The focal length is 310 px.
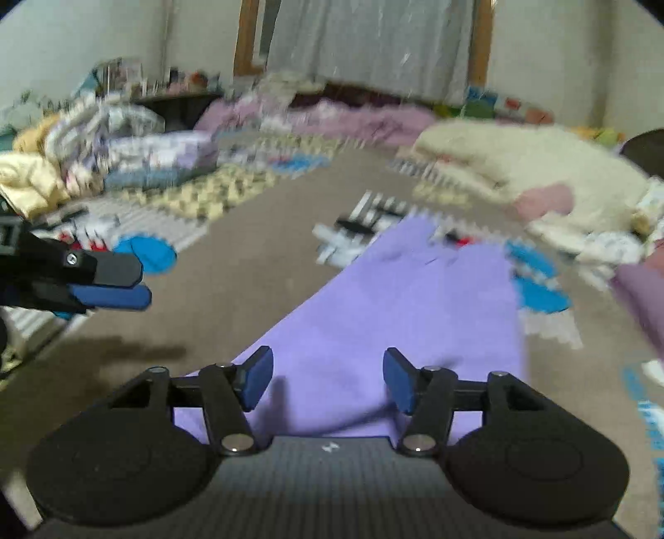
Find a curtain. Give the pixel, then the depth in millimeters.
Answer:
[374, 46], 1276 millimeters

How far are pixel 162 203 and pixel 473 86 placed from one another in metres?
1.58

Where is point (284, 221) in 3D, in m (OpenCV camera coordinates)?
(-0.063, -0.088, 0.450)

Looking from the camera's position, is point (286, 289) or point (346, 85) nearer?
point (286, 289)

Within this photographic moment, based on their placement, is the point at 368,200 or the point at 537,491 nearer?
the point at 537,491

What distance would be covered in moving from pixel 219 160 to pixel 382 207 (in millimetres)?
462

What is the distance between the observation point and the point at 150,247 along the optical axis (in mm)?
353

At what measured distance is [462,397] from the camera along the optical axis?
0.280 feet

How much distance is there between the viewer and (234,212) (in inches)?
18.20

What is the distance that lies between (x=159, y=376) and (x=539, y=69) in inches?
76.71

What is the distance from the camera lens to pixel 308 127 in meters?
1.22

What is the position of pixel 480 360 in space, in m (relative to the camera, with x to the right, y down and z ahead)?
(0.120, 0.063, 0.215)

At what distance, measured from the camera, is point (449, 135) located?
0.92 metres

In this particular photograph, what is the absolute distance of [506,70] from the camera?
3.799 feet

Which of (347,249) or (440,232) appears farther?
(440,232)

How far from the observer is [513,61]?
111.7 centimetres

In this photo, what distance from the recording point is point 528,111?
1208mm

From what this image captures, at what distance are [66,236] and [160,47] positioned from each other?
2.26 meters
